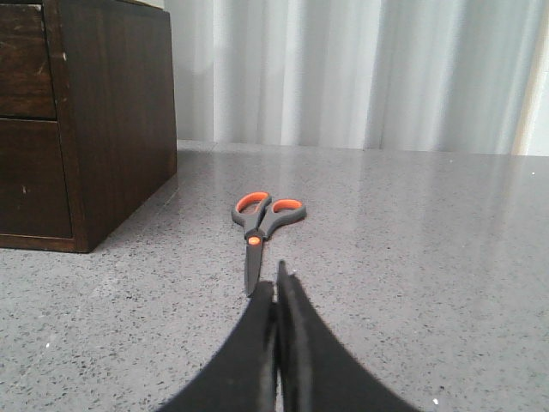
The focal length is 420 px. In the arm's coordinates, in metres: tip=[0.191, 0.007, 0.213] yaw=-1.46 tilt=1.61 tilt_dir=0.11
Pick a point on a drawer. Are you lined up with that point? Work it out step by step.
Drawer: pixel (33, 192)
Spot straight below the gripper: below the picture
Error right in the picture ≈ -0.197 m
Error up in the picture ≈ 0.225 m
Picture right, in the arm's axes = (cos(yaw), sin(yaw)) = (cos(-1.46), sin(-1.46)) = (0.111, -0.994)
Picture up, in the arm's axes = (-sin(yaw), cos(yaw)) = (0.994, 0.111)
Move = error right * picture right + error up * picture up = -0.197 * (0.111, -0.994) + 0.225 * (0.994, 0.111) = (0.202, 0.221) m
Goal = tip + move = (0.191, 0.007) + (0.202, 0.221) = (0.393, 0.228) m
Length of the move = sqrt(0.202^2 + 0.221^2) = 0.299 m
Lined up (within 0.02 m)? 0.299 >= 0.02, so no
